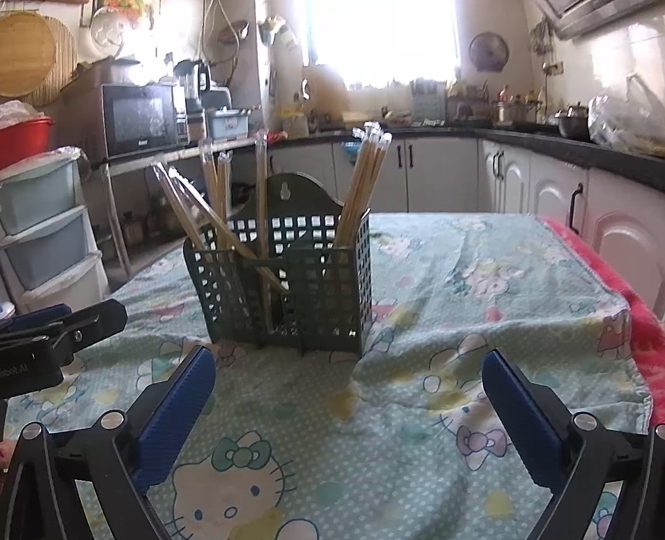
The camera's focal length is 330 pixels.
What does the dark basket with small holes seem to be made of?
It seems to be made of plastic.

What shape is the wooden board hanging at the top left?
Round

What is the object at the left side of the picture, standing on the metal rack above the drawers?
It is a microwave oven.

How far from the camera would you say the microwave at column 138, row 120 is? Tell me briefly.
Roughly 94.8 cm.

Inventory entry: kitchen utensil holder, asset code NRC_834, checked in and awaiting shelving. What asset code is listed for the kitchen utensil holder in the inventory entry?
The asset code listed is NRC_834.

